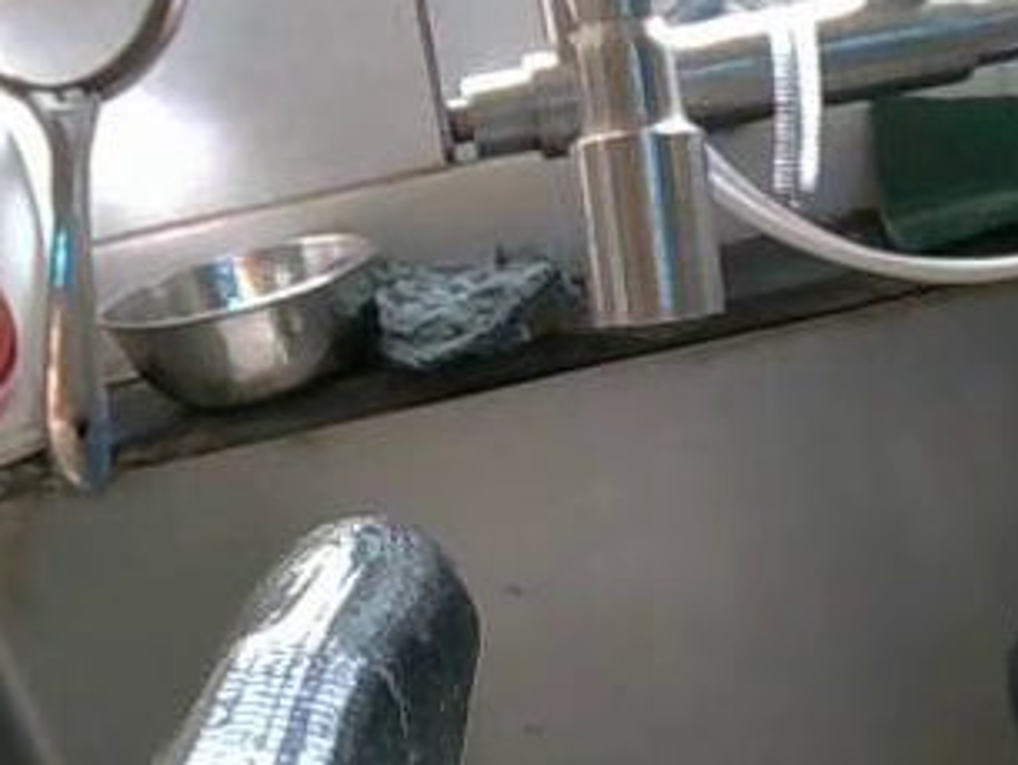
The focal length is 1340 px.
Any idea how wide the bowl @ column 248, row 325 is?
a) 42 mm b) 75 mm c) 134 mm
b
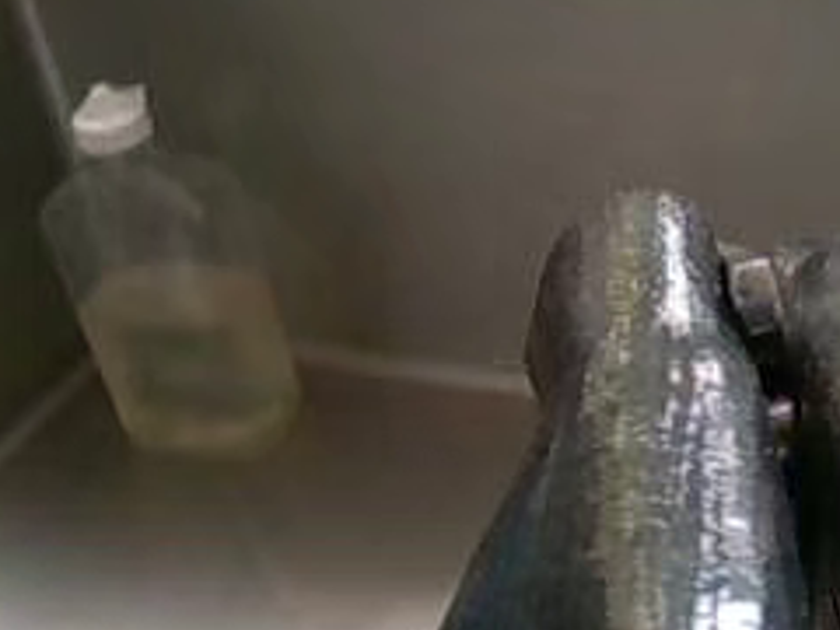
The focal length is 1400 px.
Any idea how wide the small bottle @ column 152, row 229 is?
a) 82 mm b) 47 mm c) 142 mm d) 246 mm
a
